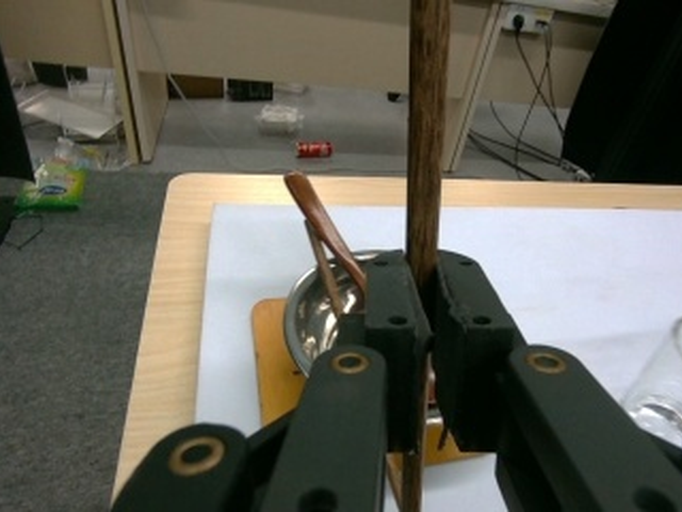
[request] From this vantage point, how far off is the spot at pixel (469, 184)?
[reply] Approximately 56.4cm.
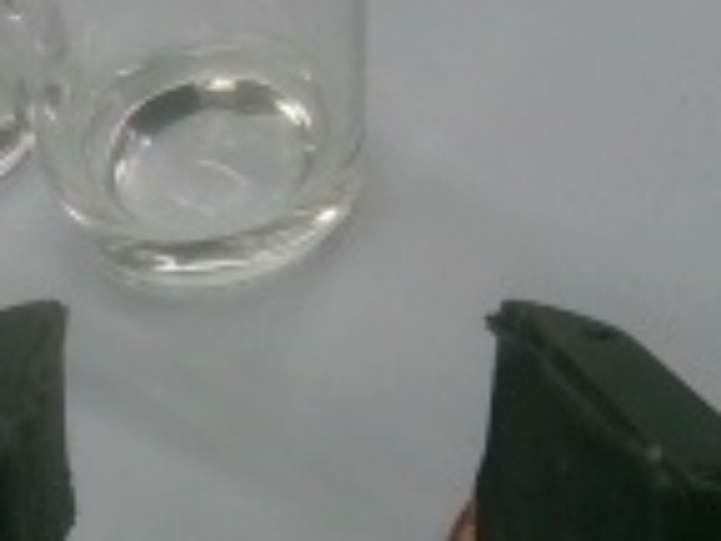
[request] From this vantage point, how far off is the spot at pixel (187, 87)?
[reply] Approximately 17.0cm.
